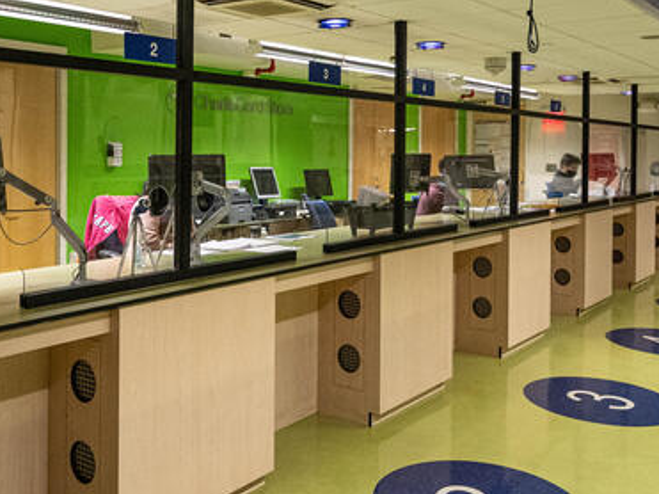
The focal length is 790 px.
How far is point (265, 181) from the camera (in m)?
4.338
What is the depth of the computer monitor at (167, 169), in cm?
379.5
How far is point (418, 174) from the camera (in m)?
5.789
